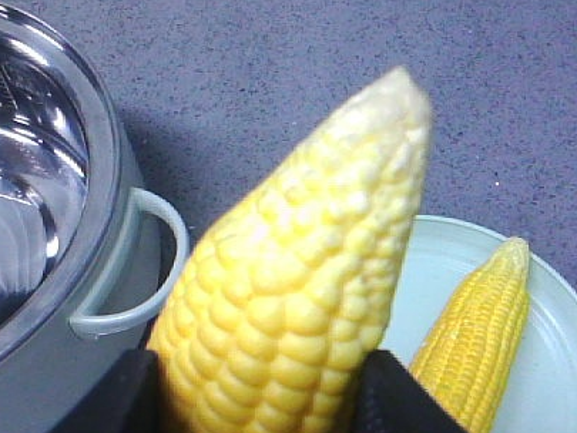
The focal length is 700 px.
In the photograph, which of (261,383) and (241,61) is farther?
(241,61)

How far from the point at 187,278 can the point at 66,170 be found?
1.042 ft

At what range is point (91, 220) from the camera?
0.32 m

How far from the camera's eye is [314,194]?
0.10 m

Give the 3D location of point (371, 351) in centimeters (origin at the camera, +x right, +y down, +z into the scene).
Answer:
(1.3, 2.1, 11.1)

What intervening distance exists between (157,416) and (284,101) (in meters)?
0.42

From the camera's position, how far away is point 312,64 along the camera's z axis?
1.755ft

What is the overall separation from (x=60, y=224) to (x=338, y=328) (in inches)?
13.49

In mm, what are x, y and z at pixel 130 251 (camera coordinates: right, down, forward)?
(-75, 17, 332)

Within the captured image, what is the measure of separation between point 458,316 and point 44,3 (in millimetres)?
417

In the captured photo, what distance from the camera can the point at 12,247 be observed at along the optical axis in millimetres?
421

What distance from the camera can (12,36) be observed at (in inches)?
14.32

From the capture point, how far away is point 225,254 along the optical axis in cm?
10.8

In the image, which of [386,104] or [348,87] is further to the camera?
[348,87]

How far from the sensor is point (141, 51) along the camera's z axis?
54.4cm

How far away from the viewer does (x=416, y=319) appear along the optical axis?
420mm

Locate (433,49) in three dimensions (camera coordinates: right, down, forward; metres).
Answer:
(0.110, -0.127, 0.543)

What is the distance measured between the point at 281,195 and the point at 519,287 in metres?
0.32

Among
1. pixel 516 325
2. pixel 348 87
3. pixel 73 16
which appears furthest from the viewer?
pixel 73 16

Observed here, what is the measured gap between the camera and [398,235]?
106mm

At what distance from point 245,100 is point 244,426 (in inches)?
16.86

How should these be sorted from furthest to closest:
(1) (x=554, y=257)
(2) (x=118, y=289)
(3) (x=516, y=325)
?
(1) (x=554, y=257), (3) (x=516, y=325), (2) (x=118, y=289)
